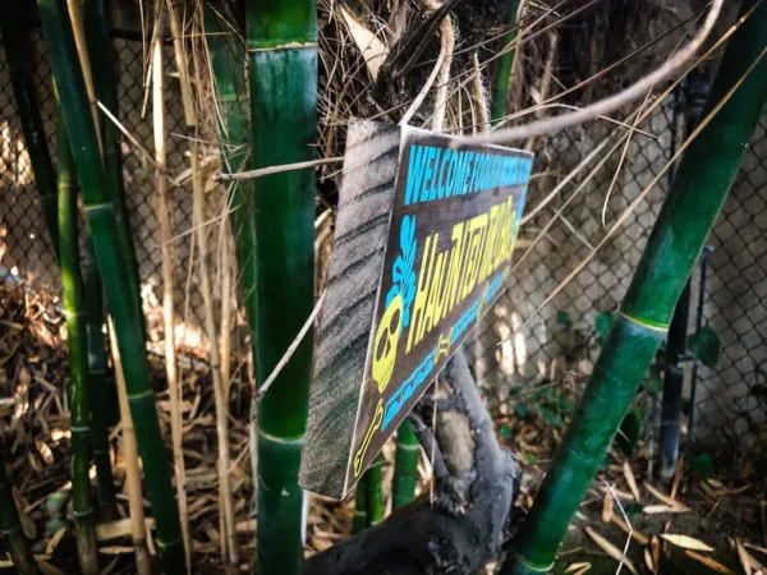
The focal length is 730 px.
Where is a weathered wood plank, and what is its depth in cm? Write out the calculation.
Position in the image: (403, 283)
Edges: (324, 492), (454, 142)
Span in the image = sqrt((454 - 324)^2 + (492 - 142)^2) = 373 px
Real span ≈ 17.3 cm
Depth = focal length * real span / span in the image = 730 * 17.3 / 373 = 33.9 cm
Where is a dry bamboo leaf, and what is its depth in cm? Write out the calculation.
Position in the image: (366, 44)
Edges: (343, 7), (377, 78)
Span in the image = sqrt((377 - 343)^2 + (78 - 7)^2) = 79 px
Real span ≈ 4.8 cm
Depth = focal length * real span / span in the image = 730 * 4.8 / 79 = 44.4 cm
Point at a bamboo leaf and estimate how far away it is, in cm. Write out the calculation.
Position in the image: (687, 542)
Edges: (661, 536), (712, 550)
Span in the image = sqrt((712 - 661)^2 + (550 - 536)^2) = 53 px
Real span ≈ 6.9 cm
Depth = focal length * real span / span in the image = 730 * 6.9 / 53 = 95.0 cm
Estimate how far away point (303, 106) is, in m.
0.401
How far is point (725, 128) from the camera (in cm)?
52.1
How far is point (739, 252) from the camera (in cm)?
112.8
